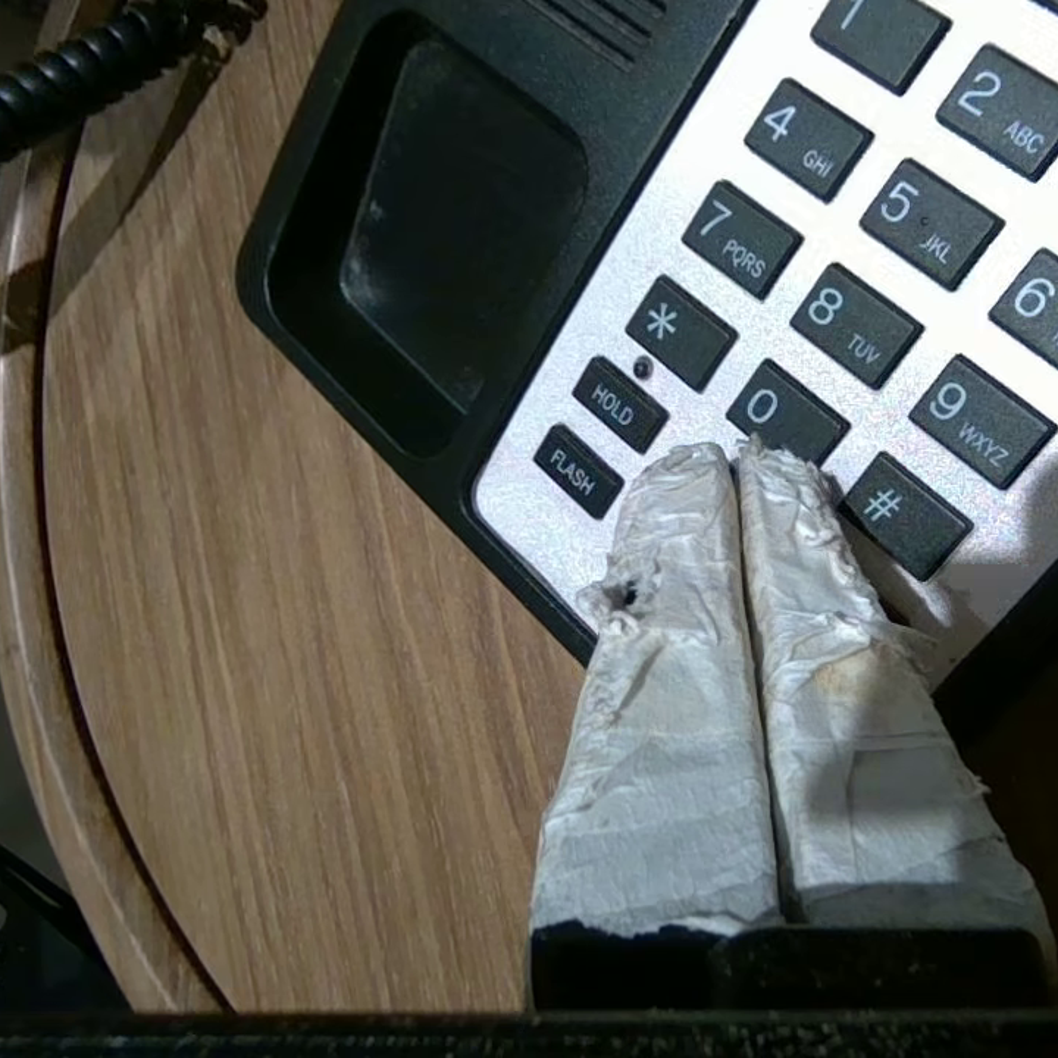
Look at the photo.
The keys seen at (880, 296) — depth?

Roughly 12.6 cm.

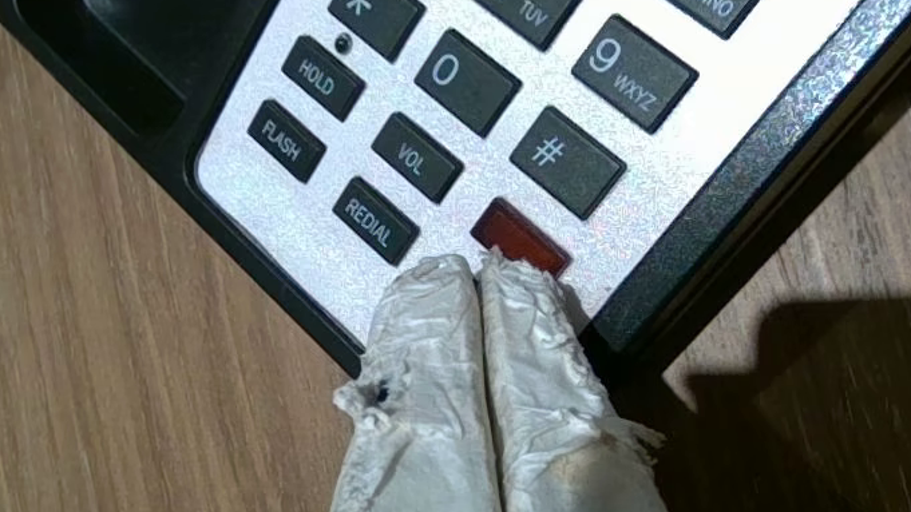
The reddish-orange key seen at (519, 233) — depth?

Roughly 13.6 cm.

